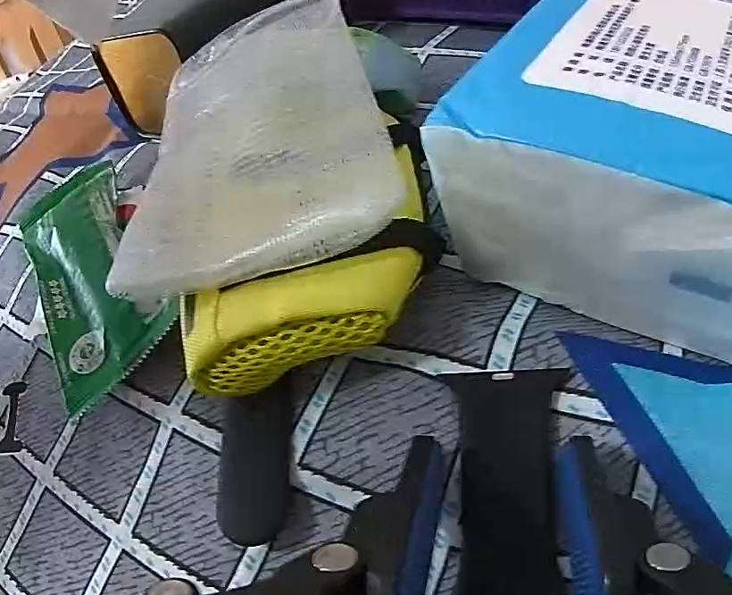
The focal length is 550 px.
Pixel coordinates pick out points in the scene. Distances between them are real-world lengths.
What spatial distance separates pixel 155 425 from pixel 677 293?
0.150 metres

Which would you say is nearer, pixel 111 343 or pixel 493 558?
pixel 493 558

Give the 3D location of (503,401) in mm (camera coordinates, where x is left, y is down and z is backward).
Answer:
(-32, 25, -127)

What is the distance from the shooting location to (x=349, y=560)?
71mm

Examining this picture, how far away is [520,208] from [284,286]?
6.0cm

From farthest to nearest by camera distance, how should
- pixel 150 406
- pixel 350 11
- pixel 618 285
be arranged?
1. pixel 350 11
2. pixel 150 406
3. pixel 618 285

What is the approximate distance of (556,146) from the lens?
10.5 centimetres

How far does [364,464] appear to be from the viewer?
0.132m

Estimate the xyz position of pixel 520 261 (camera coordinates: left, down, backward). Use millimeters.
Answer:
(-40, -9, -138)

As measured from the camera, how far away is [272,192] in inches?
5.71

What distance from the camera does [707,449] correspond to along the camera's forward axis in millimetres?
107

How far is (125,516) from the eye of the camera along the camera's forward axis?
14.3 cm

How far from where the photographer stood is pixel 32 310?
0.685ft

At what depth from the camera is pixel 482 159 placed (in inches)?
4.63

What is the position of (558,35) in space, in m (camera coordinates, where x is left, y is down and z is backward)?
(-0.048, -0.071, -0.129)

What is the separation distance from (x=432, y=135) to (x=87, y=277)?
0.466 feet

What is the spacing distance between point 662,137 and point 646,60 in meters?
0.031

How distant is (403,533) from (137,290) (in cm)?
10.7

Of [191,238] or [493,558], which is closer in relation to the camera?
[493,558]

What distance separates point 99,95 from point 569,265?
0.343m

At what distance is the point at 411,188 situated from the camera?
158 mm

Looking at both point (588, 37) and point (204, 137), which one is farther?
point (204, 137)

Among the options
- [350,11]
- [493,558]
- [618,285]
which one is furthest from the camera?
[350,11]
